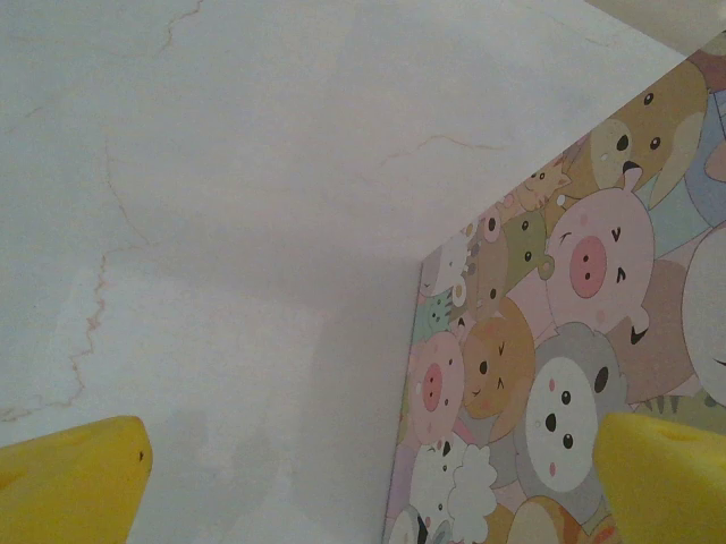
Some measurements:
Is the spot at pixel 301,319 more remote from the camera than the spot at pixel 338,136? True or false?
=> False
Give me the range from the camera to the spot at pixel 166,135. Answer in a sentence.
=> From the viewpoint of this photo, the spot at pixel 166,135 is 297 millimeters away.
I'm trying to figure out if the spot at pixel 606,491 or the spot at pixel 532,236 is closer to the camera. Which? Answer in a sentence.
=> Between the spot at pixel 606,491 and the spot at pixel 532,236, the one that comes first in depth is the spot at pixel 606,491.
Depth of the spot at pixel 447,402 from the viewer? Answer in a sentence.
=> In this image, the depth of the spot at pixel 447,402 is roughly 235 millimeters.
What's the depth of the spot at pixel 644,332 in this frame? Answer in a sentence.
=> Seen from the camera, the spot at pixel 644,332 lies at a depth of 131 millimeters.
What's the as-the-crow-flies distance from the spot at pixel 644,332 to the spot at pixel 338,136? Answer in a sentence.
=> The 3D distance between the spot at pixel 644,332 and the spot at pixel 338,136 comes to 269 millimeters.
